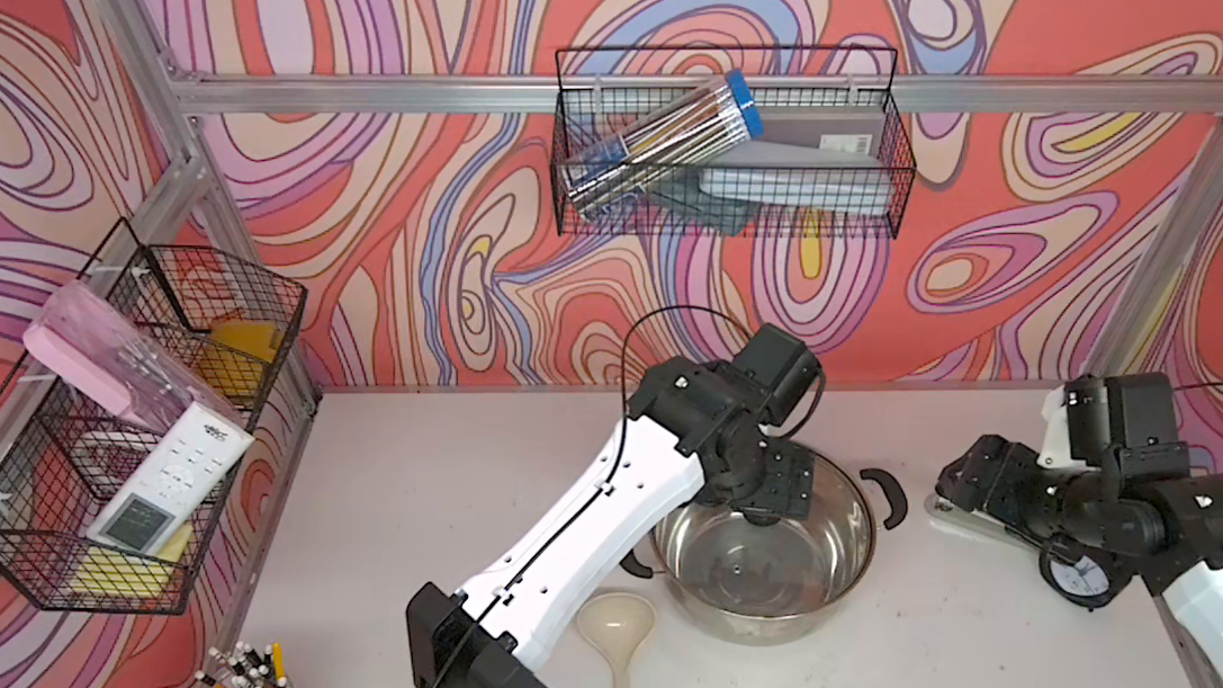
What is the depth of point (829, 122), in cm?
89.9
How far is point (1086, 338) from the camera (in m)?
1.213
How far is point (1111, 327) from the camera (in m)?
1.195
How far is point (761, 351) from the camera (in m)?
0.639
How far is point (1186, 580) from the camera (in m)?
0.497
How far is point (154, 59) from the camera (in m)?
0.859
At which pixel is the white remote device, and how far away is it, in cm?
(197, 454), 69.5 cm
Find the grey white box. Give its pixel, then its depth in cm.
(806, 161), 89.6 cm
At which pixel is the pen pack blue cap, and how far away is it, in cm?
(722, 114), 79.0 cm
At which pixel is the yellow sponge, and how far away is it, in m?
(118, 570), 0.652 m
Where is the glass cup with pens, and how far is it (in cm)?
(251, 685), 75.0 cm
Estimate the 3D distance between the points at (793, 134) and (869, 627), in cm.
56.9
